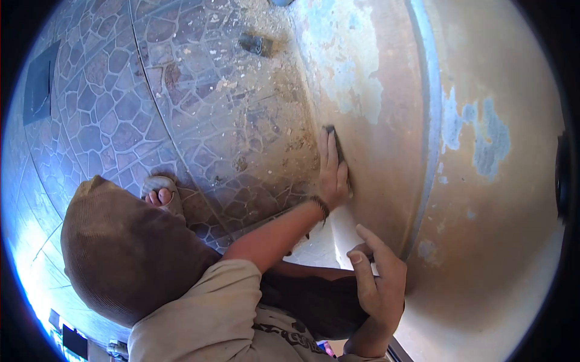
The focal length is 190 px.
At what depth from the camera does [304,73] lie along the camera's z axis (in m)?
0.349

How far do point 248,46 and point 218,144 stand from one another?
8.38 inches

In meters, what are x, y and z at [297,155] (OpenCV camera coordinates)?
(0.026, -0.054, 0.444)

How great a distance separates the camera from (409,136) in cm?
18.2

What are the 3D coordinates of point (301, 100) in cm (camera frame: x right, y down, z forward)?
(3.3, -17.0, 38.5)

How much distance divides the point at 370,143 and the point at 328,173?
11.7 cm

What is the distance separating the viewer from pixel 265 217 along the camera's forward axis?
1.641ft

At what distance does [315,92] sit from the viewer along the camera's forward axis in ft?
1.157

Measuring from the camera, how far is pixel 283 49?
0.320 meters

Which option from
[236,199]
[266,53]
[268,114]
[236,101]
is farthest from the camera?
[236,199]

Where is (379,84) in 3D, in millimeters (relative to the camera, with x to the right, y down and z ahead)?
(118, -118, 192)

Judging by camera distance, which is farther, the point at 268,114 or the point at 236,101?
the point at 268,114

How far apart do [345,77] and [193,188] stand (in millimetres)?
385

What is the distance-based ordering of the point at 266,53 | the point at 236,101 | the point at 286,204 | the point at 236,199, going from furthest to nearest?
the point at 286,204
the point at 236,199
the point at 236,101
the point at 266,53

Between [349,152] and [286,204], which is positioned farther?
[286,204]

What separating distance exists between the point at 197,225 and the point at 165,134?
246mm

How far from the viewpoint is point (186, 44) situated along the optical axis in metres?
0.253

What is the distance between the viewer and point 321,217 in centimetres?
37.0

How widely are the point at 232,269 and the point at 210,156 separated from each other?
10.05 inches

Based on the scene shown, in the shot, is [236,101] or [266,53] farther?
[236,101]

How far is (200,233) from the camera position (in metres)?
0.454

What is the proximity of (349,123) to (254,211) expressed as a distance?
32.0 centimetres

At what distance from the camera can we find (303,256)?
2.077 feet
